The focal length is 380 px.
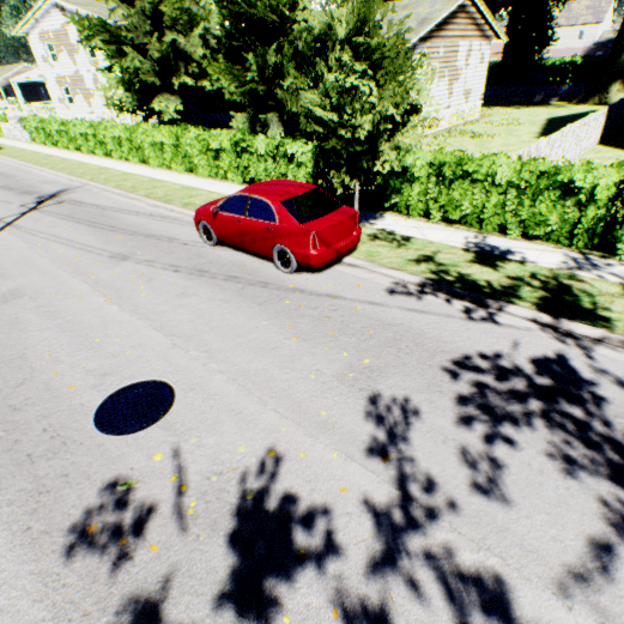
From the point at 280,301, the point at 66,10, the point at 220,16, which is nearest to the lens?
the point at 280,301

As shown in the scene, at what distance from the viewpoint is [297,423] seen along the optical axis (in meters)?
5.11

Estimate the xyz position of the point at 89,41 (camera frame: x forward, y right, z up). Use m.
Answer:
(25.79, -13.94, 16.88)

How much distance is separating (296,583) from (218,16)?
2647cm

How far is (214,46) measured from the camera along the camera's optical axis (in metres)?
27.7

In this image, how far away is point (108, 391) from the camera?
5.99 metres

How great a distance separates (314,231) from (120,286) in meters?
4.73

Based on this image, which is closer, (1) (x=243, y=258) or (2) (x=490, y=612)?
(2) (x=490, y=612)

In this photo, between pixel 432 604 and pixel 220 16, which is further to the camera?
pixel 220 16

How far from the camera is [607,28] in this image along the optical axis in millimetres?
78339

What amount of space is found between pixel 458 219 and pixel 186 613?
10400 millimetres

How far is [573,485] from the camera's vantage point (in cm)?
402

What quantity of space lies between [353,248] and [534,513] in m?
6.64

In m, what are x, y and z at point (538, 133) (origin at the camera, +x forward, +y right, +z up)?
(22.09, 12.87, 10.03)

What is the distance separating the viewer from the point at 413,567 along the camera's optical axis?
11.3 ft

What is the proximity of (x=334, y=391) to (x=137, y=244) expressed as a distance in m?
8.47

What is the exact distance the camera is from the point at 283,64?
68.8 ft

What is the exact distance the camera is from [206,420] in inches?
208

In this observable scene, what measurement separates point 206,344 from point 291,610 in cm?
450

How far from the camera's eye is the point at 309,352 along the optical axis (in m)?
6.44

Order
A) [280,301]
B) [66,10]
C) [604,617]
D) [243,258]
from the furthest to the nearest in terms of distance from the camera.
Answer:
1. [66,10]
2. [243,258]
3. [280,301]
4. [604,617]

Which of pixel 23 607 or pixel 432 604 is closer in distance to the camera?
pixel 432 604

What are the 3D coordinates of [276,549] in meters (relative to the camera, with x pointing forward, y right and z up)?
(3.71, -0.36, -2.40)
